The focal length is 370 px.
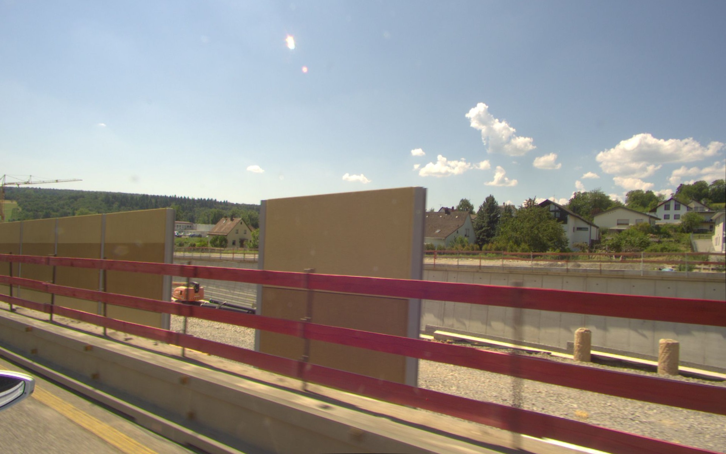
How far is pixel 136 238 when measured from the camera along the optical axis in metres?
14.9

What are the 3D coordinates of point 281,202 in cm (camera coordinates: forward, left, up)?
(1063, 234, 86)

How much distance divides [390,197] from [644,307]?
23145mm

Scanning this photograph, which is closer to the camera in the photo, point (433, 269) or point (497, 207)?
point (433, 269)

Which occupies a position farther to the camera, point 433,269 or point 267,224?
point 433,269

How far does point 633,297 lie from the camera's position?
78.3ft

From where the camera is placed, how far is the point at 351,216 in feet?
30.6

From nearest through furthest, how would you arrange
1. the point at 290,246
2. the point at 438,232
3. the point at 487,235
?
1. the point at 290,246
2. the point at 438,232
3. the point at 487,235

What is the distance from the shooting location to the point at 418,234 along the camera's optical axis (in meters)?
8.39

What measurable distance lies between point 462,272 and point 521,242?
2896cm

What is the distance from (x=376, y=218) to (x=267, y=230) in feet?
12.3

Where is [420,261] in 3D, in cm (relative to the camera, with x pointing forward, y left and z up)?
(835, -128, -59)

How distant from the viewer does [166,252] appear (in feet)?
45.1

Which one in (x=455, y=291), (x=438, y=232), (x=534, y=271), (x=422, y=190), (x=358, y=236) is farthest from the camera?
(x=438, y=232)

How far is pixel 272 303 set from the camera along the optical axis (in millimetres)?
10720

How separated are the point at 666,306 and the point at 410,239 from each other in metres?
23.1

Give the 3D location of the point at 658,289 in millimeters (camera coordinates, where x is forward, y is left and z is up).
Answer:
(23276, -18507, -3327)

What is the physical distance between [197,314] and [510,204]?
56.9 meters

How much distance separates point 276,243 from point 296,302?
1741 mm

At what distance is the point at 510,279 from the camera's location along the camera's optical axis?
27.9 metres

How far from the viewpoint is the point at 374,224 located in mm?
8988

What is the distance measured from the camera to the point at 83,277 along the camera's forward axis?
17.3 m

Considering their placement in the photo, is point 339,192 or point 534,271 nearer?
point 339,192
